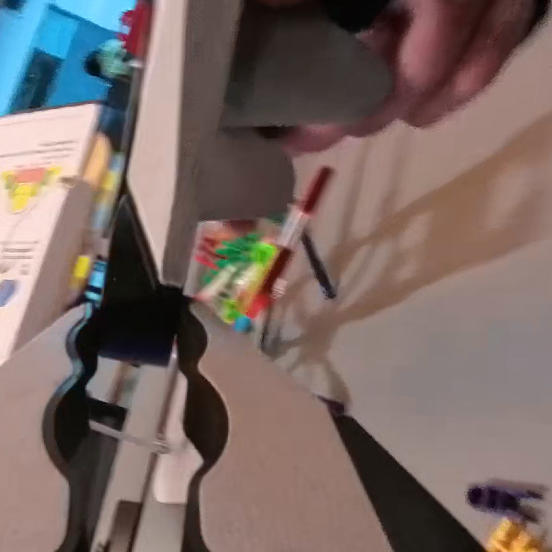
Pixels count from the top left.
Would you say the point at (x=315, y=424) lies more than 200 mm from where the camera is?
no
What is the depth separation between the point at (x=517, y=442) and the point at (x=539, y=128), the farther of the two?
64 mm
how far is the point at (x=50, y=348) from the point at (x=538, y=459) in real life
170 mm
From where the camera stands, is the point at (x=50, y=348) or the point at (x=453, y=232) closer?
the point at (x=50, y=348)
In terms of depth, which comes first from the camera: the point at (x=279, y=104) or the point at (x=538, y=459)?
the point at (x=279, y=104)
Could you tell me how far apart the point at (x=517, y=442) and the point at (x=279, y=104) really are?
147 mm
